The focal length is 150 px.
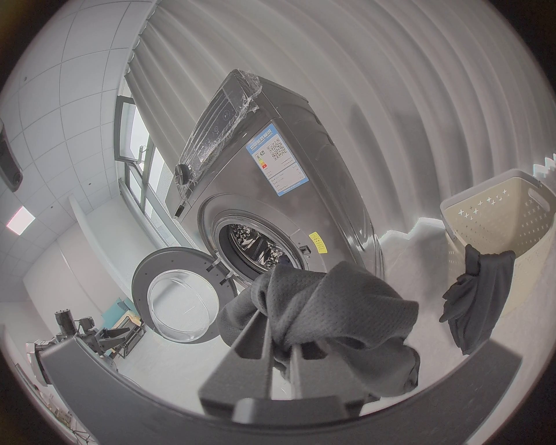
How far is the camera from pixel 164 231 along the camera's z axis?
9.443 feet

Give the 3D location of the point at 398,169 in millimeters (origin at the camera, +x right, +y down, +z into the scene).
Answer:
(585, -257, 585)

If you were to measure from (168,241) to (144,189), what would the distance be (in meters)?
1.318

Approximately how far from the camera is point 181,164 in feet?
1.138

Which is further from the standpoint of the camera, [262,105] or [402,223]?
[402,223]

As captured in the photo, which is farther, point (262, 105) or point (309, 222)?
point (309, 222)

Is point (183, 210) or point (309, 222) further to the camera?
point (183, 210)

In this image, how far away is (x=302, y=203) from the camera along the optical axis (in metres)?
0.264

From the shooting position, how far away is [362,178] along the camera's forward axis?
68.7cm

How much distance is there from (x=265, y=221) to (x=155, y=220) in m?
3.776

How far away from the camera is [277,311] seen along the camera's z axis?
6.7cm

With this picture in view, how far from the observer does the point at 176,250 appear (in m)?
0.497

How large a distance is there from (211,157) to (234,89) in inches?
5.62

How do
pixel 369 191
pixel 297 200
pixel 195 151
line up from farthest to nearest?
pixel 369 191 > pixel 195 151 > pixel 297 200

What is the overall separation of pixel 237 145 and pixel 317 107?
1.856ft

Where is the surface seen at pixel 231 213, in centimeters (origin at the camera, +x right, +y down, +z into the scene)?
(-12.5, -2.3, 39.0)

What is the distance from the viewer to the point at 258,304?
0.076 m

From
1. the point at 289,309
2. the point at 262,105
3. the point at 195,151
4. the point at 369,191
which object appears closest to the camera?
the point at 289,309

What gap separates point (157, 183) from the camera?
2095 mm

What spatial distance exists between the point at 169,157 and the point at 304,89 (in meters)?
1.243

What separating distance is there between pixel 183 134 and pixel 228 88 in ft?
3.523

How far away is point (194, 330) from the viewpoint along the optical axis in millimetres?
509

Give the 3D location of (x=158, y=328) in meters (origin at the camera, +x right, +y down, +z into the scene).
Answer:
(-0.491, 0.438, 0.430)
